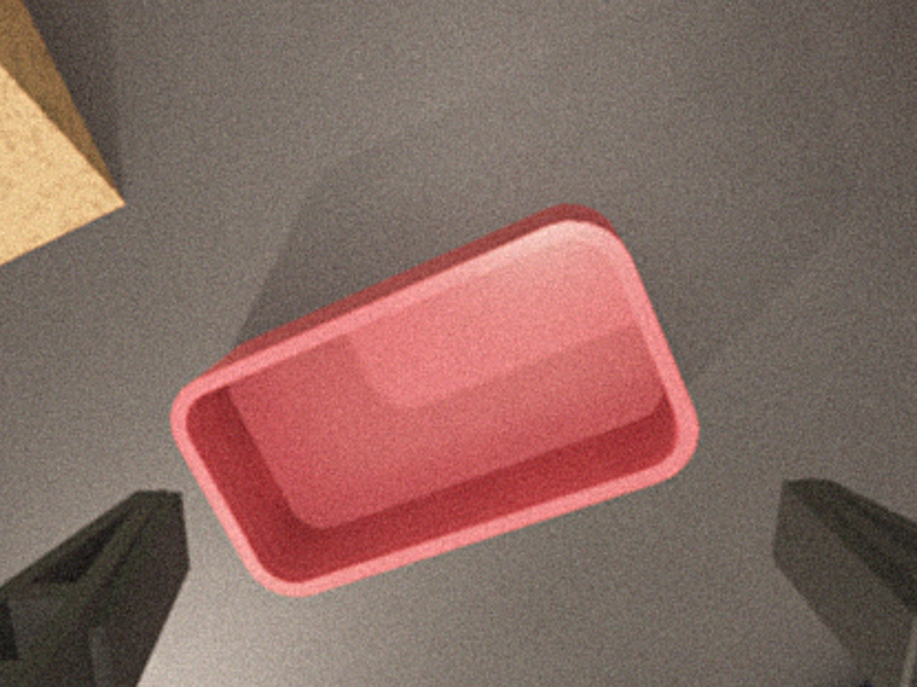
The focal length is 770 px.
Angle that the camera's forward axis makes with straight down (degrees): 18
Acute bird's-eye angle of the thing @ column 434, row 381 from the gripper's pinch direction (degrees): 25
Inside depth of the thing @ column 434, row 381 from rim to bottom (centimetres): 2.2
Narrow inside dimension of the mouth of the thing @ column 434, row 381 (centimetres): 4.4
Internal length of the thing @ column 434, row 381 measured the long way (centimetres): 8.6
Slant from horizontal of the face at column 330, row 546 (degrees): 90
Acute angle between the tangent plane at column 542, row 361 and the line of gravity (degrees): 90
